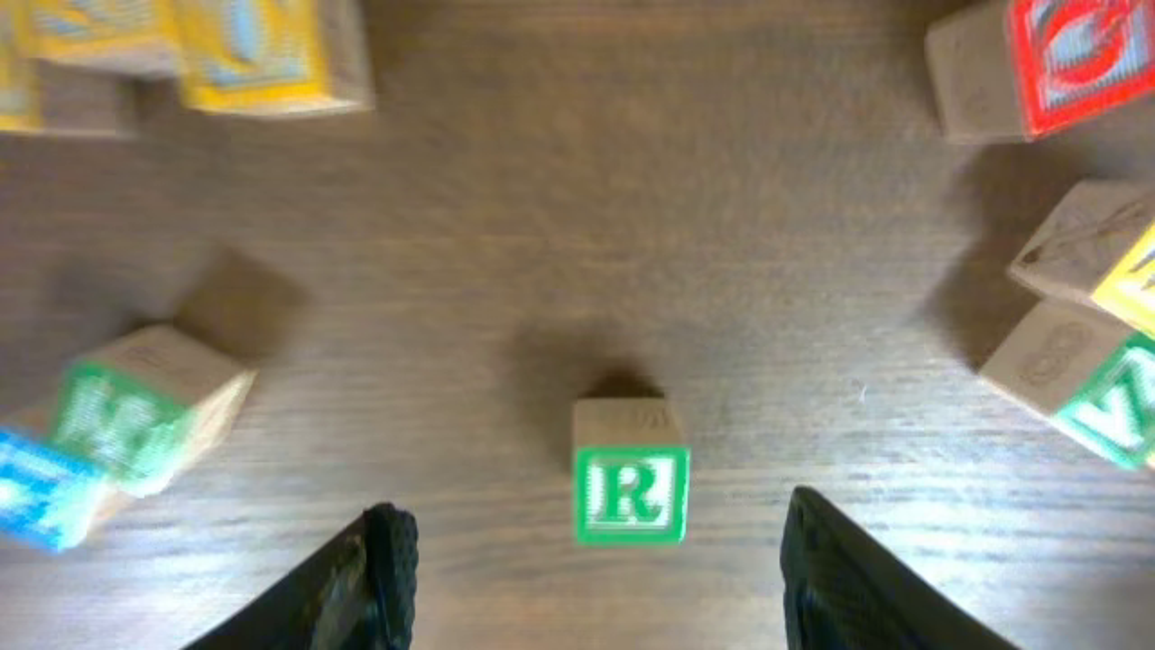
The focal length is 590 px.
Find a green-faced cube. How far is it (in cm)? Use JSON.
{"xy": [632, 454], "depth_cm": 15.5}
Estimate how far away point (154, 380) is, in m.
0.153
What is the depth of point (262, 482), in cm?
19.1
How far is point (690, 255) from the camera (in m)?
0.170
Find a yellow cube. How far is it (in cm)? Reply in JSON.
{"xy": [275, 51], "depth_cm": 12.6}
